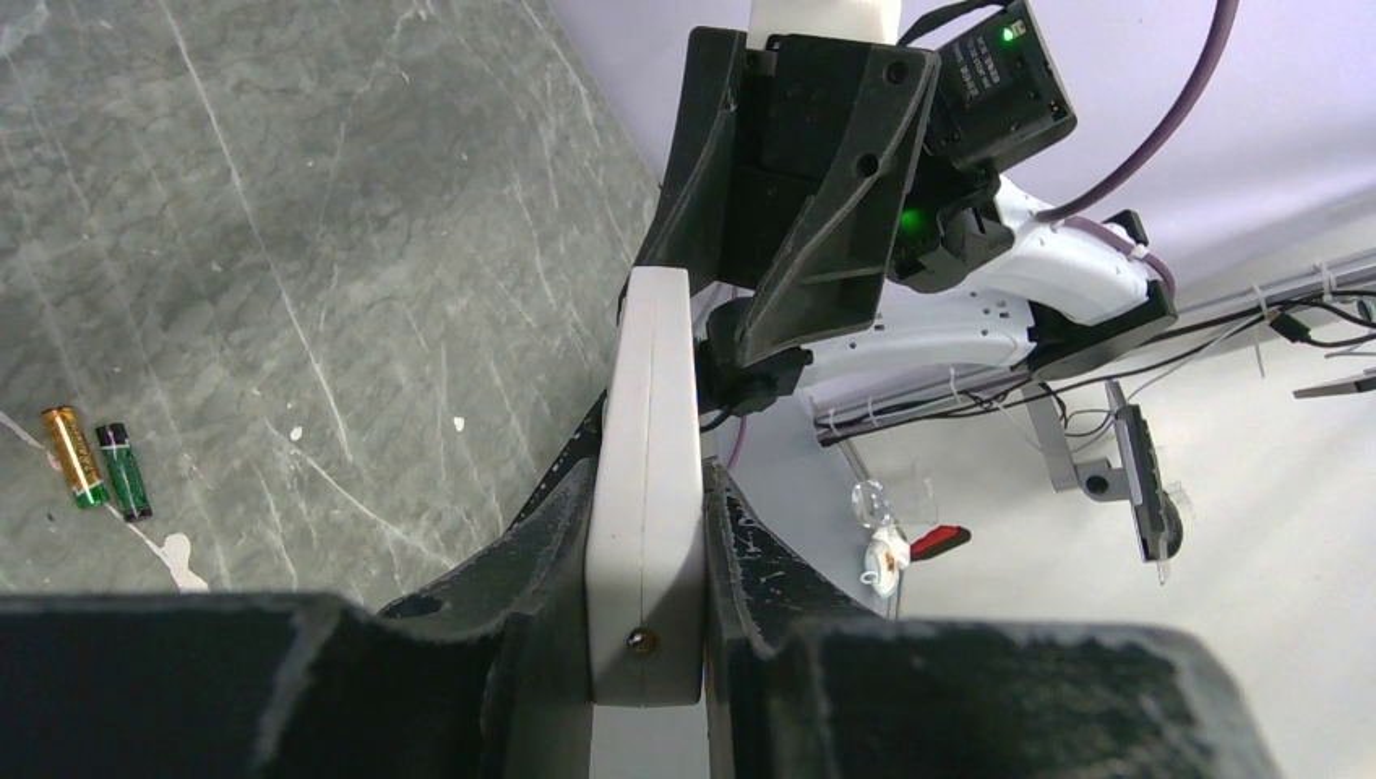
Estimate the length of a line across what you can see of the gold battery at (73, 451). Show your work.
True span ≈ 4.3 cm
Edge pixels: (54, 408), (96, 505)
Span in pixels = √((96 − 54)² + (505 − 408)²) = 106 px
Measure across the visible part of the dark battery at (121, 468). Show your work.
True span ≈ 4.2 cm
Edge pixels: (108, 426), (138, 518)
Span in pixels = √((138 − 108)² + (518 − 426)²) = 97 px
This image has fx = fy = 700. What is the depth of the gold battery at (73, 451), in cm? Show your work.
Distance = focal length × true span ÷ span in pixels = 700 × 4.3 ÷ 106 = 28.4 cm
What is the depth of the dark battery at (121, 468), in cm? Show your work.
Distance = focal length × true span ÷ span in pixels = 700 × 4.2 ÷ 97 = 30.3 cm
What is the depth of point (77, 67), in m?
0.334
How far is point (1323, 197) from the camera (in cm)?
70.0
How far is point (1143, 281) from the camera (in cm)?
49.8
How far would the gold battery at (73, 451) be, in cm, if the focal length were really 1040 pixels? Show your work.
Distance = focal length × true span ÷ span in pixels = 1040 × 4.3 ÷ 106 = 42.2 cm
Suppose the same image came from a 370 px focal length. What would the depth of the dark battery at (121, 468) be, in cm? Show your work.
Distance = focal length × true span ÷ span in pixels = 370 × 4.2 ÷ 97 = 16.0 cm
